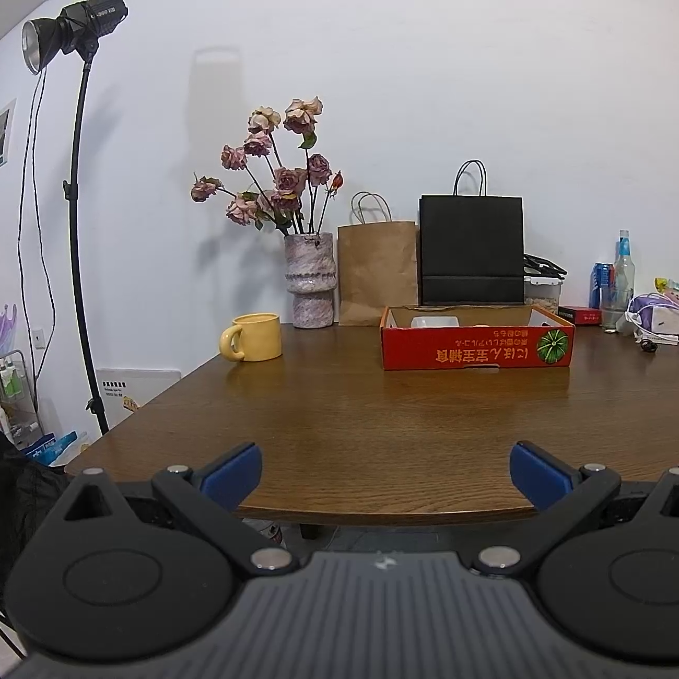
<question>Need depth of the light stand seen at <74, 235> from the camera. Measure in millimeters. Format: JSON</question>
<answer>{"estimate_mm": 714}</answer>
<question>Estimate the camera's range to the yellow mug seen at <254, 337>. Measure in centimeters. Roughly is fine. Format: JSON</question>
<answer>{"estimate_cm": 69}</answer>
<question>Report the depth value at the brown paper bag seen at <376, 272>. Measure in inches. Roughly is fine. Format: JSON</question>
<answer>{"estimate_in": 38}</answer>
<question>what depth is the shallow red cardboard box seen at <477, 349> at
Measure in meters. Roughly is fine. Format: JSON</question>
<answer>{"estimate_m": 0.62}</answer>
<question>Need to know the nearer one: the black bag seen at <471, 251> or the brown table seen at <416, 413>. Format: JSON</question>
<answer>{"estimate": "brown table"}</answer>
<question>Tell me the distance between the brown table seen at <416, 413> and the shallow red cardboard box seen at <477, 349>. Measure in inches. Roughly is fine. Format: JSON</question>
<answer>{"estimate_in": 8}</answer>
